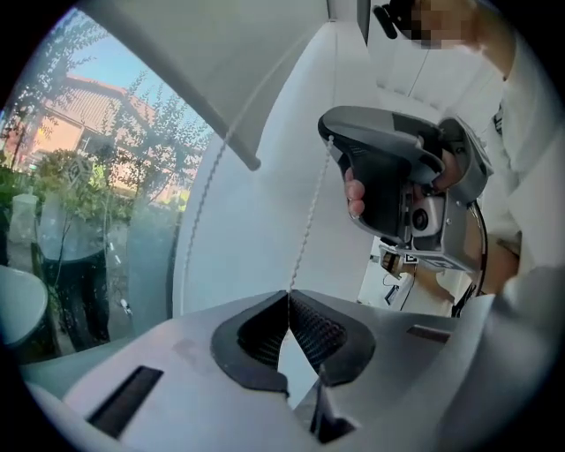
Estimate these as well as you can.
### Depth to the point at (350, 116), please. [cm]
Looks like 7.8 cm.

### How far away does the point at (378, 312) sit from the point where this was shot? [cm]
5.6 cm or so.

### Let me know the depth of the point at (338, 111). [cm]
The camera is 8.2 cm from the point at (338, 111).

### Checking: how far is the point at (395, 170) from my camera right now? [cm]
That's 8.8 cm.

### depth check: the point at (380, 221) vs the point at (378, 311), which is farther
The point at (380, 221), it's more distant.

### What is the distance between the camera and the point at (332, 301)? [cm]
I'd estimate 7.7 cm.

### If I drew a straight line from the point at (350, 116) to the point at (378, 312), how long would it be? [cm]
Just about 13.3 cm.

